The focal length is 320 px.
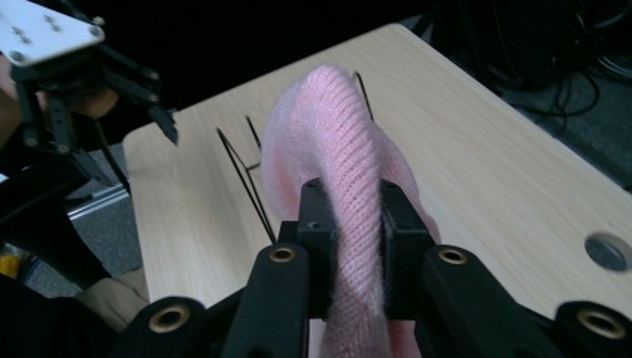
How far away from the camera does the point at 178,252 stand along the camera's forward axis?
1.457 feet

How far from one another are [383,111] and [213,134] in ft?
0.96

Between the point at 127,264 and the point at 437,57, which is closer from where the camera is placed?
the point at 437,57

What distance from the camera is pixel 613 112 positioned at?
1.32 meters

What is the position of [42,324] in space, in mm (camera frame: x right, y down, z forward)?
(-353, 187, 417)

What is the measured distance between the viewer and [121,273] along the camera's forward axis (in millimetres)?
1104

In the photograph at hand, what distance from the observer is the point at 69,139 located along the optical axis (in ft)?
0.92

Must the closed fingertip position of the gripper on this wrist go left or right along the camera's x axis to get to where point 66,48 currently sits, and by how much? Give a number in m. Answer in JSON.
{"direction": "left", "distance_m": 0.207}

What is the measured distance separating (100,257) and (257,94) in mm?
961

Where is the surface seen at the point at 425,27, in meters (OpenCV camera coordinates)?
(0.498, -0.684, 1.444)

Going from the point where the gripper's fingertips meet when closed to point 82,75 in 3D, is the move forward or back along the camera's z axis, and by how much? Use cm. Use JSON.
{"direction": "forward", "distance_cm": 17.3}

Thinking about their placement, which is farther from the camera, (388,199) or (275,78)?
(275,78)

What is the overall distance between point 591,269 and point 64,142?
1.796ft

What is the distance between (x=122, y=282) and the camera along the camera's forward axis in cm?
54.8

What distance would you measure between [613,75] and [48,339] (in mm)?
2059

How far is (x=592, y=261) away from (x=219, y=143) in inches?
20.92

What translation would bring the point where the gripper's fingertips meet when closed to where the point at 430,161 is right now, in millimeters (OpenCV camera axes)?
(157, -34, 352)

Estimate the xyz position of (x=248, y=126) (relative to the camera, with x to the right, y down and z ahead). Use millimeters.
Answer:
(-115, -93, 561)

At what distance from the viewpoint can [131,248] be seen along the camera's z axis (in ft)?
3.78

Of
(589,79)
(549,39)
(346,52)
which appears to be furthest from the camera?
(589,79)

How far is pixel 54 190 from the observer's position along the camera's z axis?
47.3 cm

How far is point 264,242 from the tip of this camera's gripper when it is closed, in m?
0.34

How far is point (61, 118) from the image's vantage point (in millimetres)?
279

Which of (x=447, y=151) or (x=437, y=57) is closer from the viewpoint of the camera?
(x=447, y=151)

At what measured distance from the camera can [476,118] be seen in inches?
19.56

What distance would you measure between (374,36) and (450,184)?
14.47 inches

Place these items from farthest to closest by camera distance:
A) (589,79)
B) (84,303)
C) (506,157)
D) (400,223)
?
(589,79) → (84,303) → (506,157) → (400,223)
